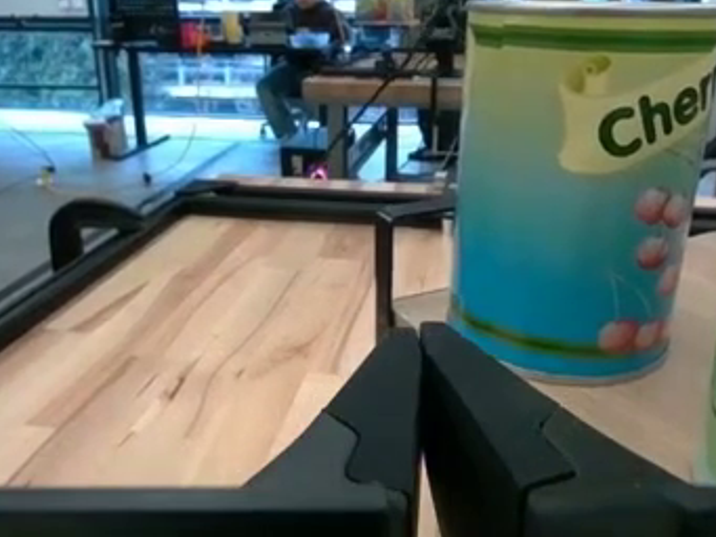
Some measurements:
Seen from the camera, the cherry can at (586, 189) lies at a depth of 6.7 inches.
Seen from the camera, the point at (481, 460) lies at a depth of 2.8 inches.
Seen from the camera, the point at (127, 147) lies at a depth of 186.6 inches.
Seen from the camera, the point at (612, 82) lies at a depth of 6.2 inches.
